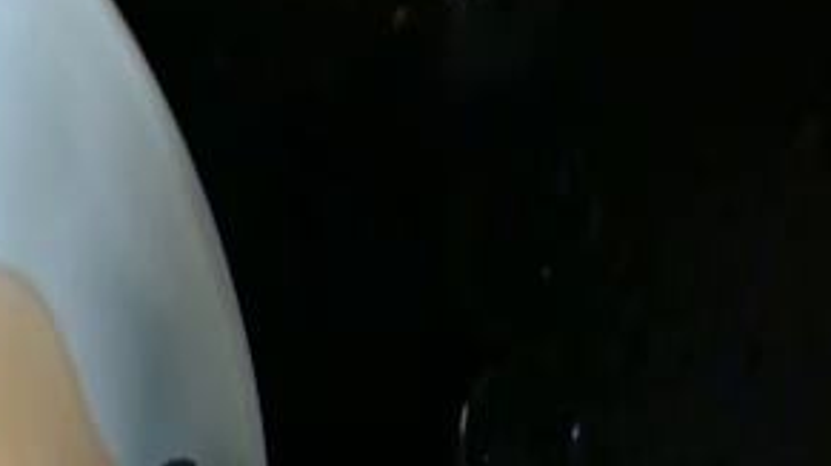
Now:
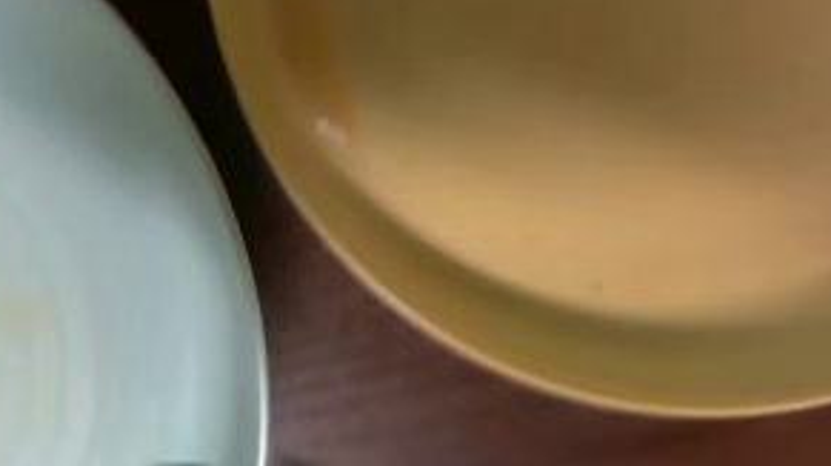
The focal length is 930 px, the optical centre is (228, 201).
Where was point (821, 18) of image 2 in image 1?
out of view
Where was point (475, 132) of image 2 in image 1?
out of view
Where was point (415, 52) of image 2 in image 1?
out of view
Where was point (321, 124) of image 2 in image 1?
out of view
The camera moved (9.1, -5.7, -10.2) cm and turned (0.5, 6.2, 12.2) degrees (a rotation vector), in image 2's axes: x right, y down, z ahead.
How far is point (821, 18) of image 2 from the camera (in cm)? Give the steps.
Match in image 1: out of view, so can't triangulate
Depth by eye: about 18.1 cm
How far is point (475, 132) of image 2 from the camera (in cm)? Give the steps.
Match in image 1: out of view, so can't triangulate
Depth by eye: about 18.6 cm
